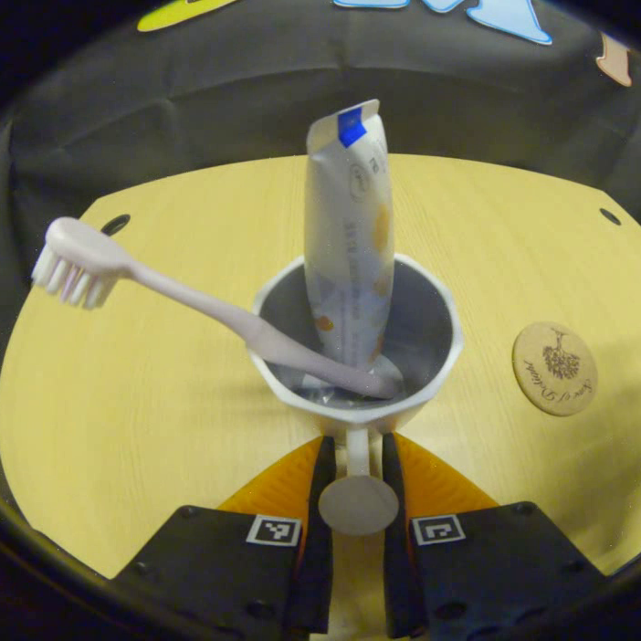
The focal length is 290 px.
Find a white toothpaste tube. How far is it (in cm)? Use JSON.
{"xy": [347, 173], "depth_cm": 7.9}
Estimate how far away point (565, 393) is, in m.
0.20
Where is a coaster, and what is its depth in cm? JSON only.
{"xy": [554, 368], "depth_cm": 21.8}
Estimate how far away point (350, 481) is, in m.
0.09
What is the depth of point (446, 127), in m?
0.42
